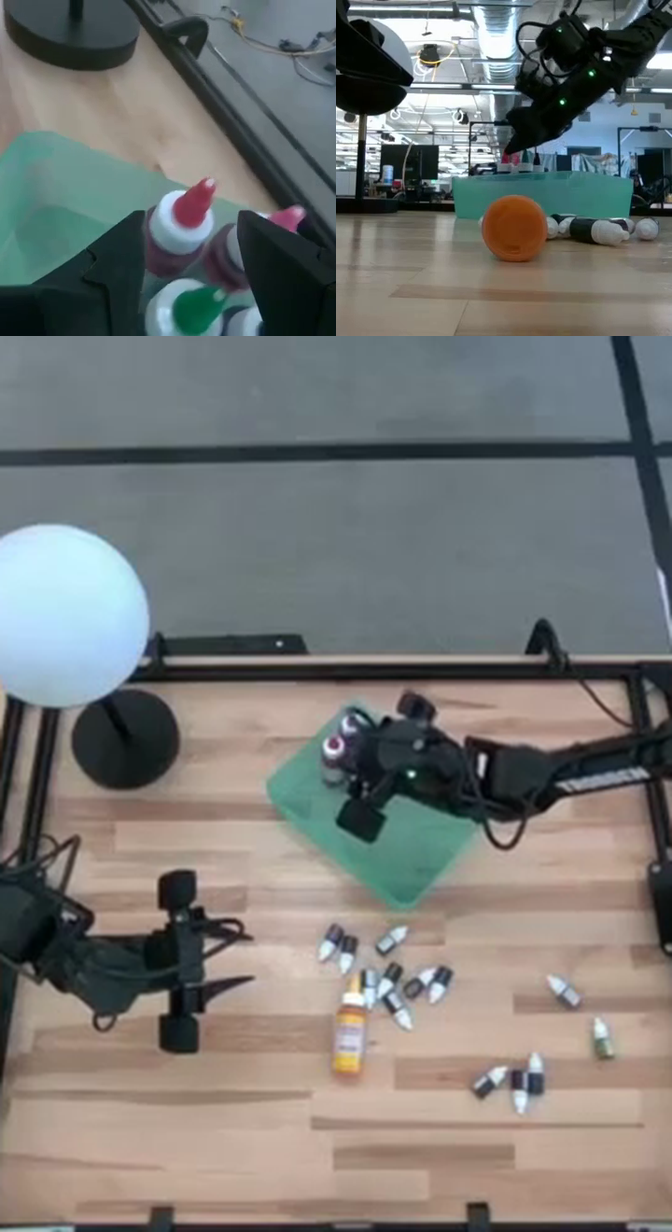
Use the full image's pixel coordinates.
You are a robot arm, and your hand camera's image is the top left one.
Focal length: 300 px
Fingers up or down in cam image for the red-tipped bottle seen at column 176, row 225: down
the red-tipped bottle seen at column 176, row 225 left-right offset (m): left 0.004
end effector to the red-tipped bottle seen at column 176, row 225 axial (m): 0.023
